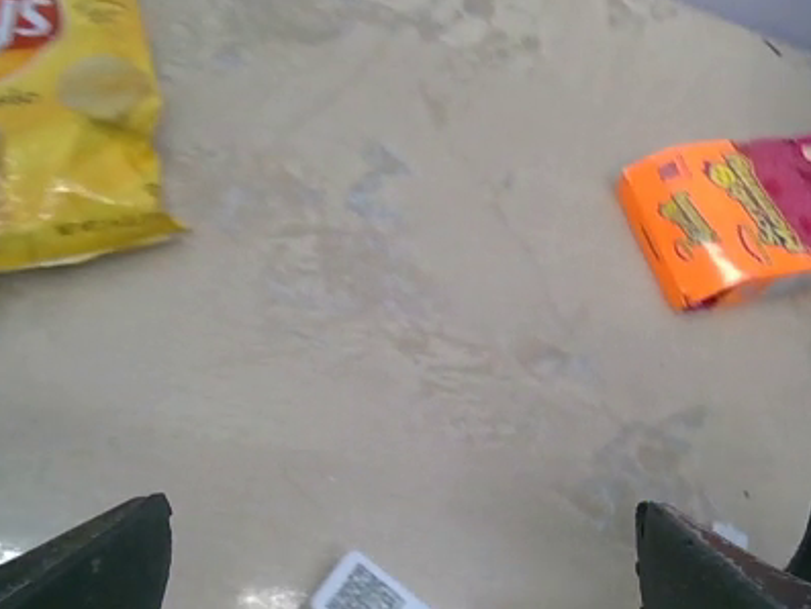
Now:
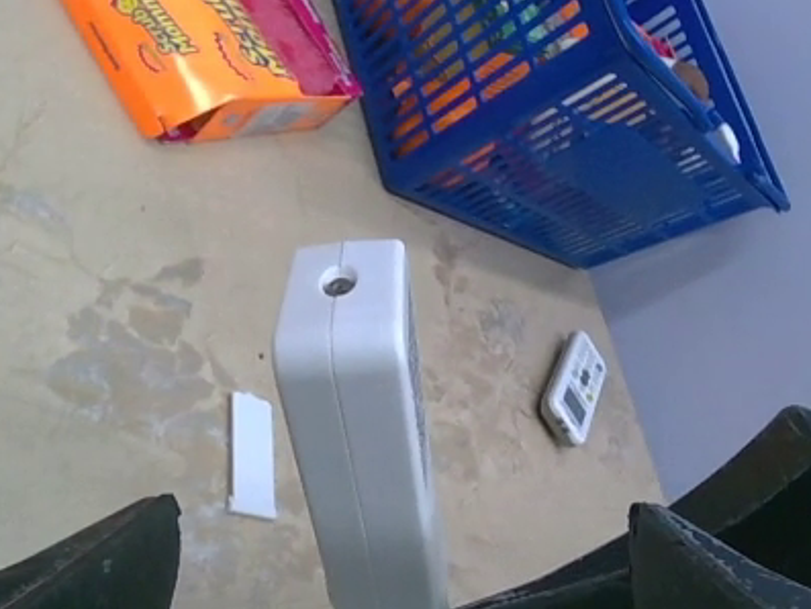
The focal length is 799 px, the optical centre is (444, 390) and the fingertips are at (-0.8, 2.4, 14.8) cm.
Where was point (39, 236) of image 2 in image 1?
[582, 389]
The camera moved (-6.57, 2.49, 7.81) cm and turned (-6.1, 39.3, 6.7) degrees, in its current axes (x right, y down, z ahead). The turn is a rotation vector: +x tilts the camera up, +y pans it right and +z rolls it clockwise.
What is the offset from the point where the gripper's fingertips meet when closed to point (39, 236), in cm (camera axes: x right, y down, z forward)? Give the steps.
Same point in image 1: (582, 389)
Lens distortion: small
With the camera's turn undone = (582, 389) rotated by (6.1, -39.3, -6.7) degrees = (-15, 312)
Disparity in y = 312 - 236 = 76 px
Pixels from centre = 312 - 390 = -78 px
Depth = (focal length * move down - pixels from centre * move ahead) / disparity = (799 * 2.49 - (-78) * 7.81) / 76 = (1989.51 - (-609.18)) / 76 = 2598.69 / 76 = 34.2 cm
Right of the camera ~ -17.5 cm
Down from the camera ~ -6.7 cm
From the fingertips = (right, down, depth) - fingertips = (-17.5, -6.7, 34.2) - (-0.8, 2.4, 14.8) = (-16.7, -9.1, 19.4) cm
Between the fingers? no
